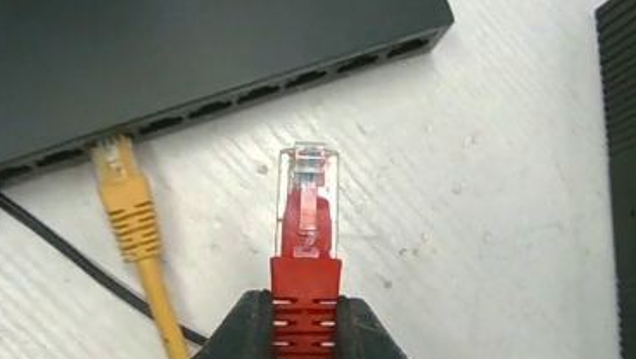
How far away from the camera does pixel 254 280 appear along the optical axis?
0.723 feet

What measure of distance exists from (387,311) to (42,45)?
4.81 inches

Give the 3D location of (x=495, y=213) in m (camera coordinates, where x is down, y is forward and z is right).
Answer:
(0.011, 0.232, 0.055)

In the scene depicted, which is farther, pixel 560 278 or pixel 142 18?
pixel 560 278

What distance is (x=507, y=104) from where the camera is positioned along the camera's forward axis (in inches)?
9.42

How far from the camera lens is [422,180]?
0.760ft

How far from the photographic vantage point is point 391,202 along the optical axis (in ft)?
0.752

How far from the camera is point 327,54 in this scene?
0.685 ft

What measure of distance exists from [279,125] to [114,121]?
0.171 ft

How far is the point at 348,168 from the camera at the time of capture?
230 mm

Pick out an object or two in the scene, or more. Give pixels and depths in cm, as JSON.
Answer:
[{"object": "plug", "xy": [308, 211], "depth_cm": 14.1}]

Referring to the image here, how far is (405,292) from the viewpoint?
0.225m

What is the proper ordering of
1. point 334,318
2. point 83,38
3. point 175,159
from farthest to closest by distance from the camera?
point 175,159 → point 83,38 → point 334,318

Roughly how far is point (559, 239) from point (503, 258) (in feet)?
0.063

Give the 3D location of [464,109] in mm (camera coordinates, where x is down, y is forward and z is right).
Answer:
(-22, 237, 46)

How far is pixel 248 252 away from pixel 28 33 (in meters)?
0.085

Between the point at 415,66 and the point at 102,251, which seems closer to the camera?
the point at 102,251

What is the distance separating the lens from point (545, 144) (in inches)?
9.38
